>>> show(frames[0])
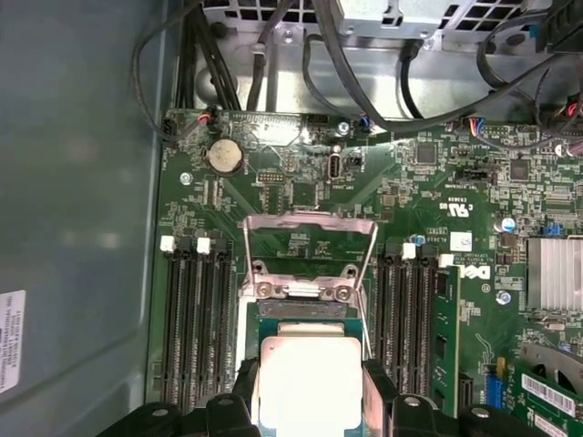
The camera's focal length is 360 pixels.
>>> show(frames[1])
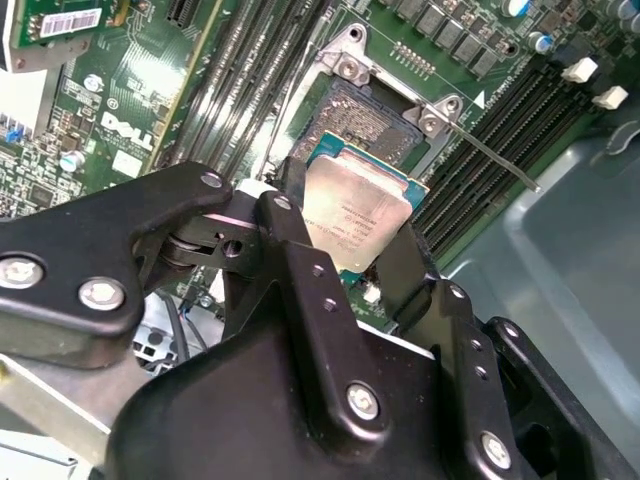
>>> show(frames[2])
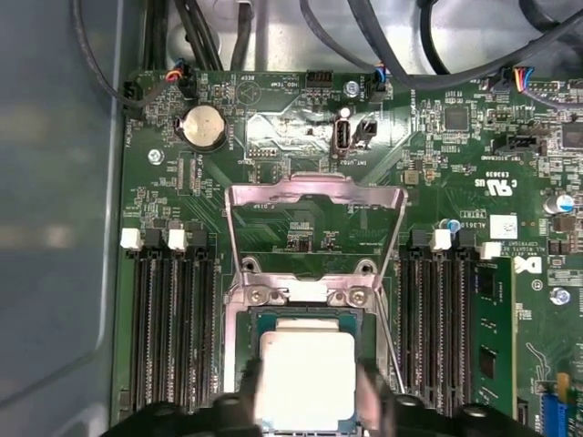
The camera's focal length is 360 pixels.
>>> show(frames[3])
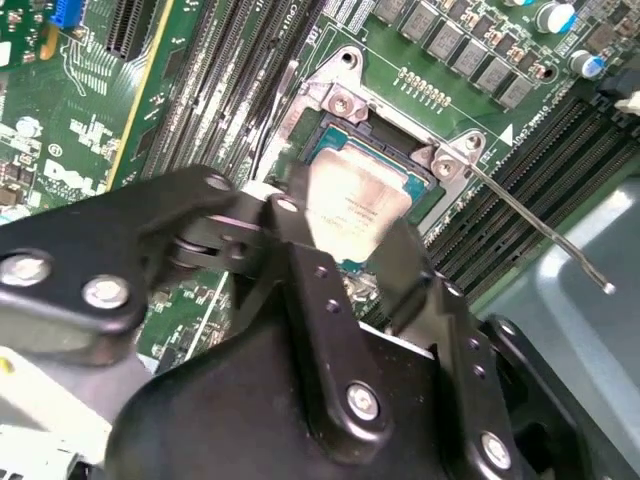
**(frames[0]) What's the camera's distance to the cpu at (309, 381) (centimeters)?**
14.9 cm

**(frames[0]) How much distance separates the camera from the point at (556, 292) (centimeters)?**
20.3 cm

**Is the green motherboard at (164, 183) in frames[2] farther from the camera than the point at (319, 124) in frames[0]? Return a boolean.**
False

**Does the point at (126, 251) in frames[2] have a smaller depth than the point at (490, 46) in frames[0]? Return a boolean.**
True

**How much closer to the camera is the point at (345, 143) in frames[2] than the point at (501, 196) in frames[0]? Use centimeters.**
5.7 cm

